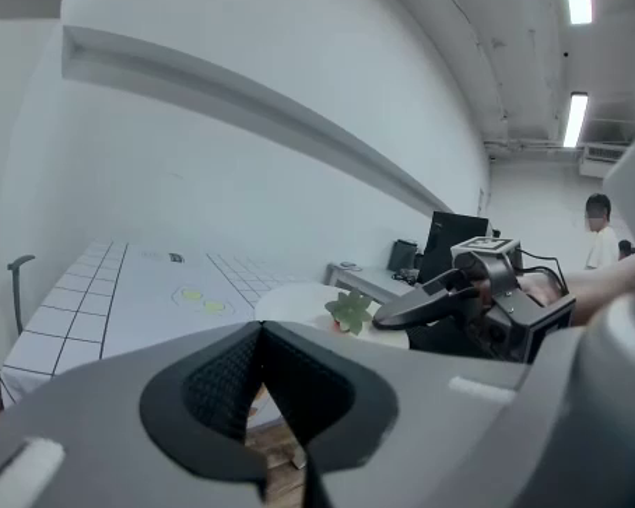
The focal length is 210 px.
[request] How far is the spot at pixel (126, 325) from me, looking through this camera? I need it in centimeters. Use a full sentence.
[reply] Seen from the camera, the spot at pixel (126, 325) lies at a depth of 24.6 centimeters.
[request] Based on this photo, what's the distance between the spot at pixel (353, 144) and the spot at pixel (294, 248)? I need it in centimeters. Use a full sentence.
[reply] The segment joining the spot at pixel (353, 144) and the spot at pixel (294, 248) has a length of 56.1 centimeters.
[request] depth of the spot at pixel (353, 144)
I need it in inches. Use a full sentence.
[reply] The camera is separated from the spot at pixel (353, 144) by 36.4 inches.
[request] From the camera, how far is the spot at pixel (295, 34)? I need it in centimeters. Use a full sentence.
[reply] The spot at pixel (295, 34) is at a depth of 53.5 centimeters.
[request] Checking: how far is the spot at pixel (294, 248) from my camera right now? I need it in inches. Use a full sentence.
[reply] In this image, the depth of the spot at pixel (294, 248) is roughly 38.3 inches.
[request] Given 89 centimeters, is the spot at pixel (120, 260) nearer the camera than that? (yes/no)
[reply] yes
